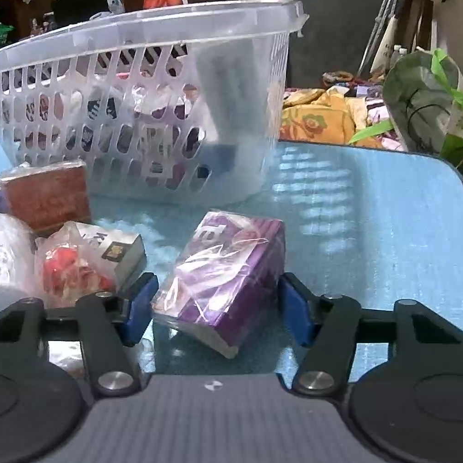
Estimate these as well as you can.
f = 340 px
In reality, the purple block at pixel (226, 274) is 42 millimeters wide.
The estimated distance from the basket at pixel (167, 100) to the purple block at pixel (226, 274) is 118 millimeters.
Comparing the basket at pixel (167, 100) and the purple block at pixel (226, 274), the more distant object is the basket.
